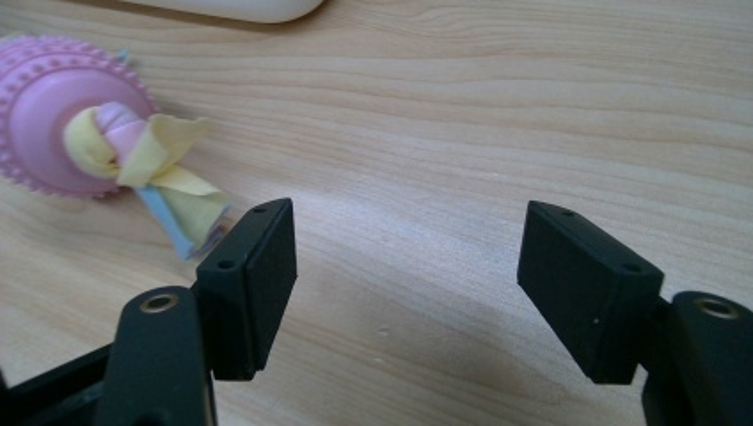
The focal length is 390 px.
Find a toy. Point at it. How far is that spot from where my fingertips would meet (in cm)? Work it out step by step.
Where the fingertips would meet: at (406, 235), depth: about 11.2 cm
Toy: at (89, 142), depth: about 11.8 cm
Forward = object depth - fingertip depth = 11.8 - 11.2 = 0.6 cm
Right of the fingertips: about -9.7 cm
Down from the fingertips: about -2.8 cm
Straight-line distance = sqrt(forward^2 + right^2 + down^2) = sqrt(0.6^2 + (-9.7)^2 + (-2.8)^2) = 10.1 cm
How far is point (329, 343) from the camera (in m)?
0.123
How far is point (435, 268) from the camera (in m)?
0.131
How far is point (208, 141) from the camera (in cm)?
16.8
